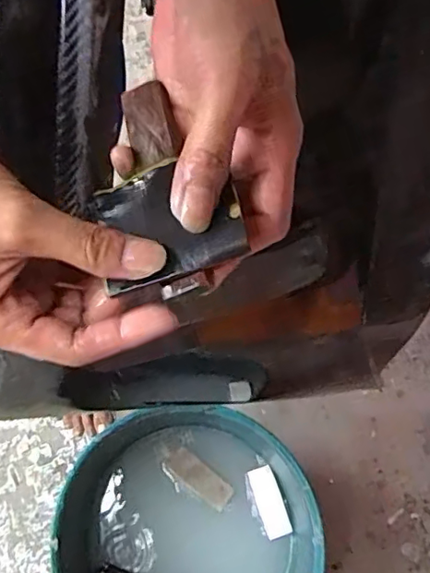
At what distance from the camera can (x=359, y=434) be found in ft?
3.26

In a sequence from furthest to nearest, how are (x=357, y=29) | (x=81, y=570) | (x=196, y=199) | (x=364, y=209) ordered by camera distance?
(x=81, y=570)
(x=364, y=209)
(x=357, y=29)
(x=196, y=199)

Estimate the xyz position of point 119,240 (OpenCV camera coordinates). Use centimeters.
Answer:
(-4.3, -2.1, 24.2)

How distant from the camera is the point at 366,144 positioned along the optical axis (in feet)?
1.37

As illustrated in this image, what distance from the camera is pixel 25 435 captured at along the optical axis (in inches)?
38.20

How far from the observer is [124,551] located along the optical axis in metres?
0.75

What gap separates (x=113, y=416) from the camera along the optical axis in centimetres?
96.4

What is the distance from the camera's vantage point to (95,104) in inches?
12.74

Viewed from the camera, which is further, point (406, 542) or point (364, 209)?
point (406, 542)

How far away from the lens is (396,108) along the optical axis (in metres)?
0.41

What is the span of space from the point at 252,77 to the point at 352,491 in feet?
2.89

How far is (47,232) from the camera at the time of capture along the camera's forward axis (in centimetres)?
22.9

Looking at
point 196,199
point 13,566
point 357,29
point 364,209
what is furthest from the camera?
point 13,566

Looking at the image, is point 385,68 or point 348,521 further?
point 348,521

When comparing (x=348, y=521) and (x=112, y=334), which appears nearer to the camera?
(x=112, y=334)

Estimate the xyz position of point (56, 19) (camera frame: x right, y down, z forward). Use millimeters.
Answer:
(-91, -154, 307)

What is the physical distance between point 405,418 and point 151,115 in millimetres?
888

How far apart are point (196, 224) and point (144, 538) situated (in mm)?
646

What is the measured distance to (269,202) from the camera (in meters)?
0.26

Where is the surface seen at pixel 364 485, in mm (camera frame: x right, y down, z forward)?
(254, 339, 963)

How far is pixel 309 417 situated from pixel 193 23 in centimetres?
86.9

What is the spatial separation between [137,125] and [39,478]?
833 millimetres

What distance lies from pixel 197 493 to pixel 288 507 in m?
0.12
